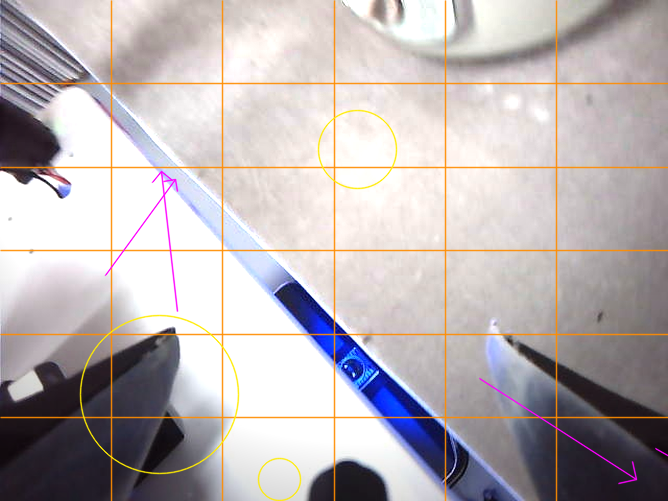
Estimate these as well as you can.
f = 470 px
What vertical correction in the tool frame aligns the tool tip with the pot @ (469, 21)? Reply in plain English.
Seen from the wrist camera, the pot @ (469, 21) sits off the gripper axis vertically, at 10.0 centimetres up.

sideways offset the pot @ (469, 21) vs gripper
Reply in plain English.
Relative to the jaws, the side-to-side position of the pot @ (469, 21) is 8.7 centimetres to the right.

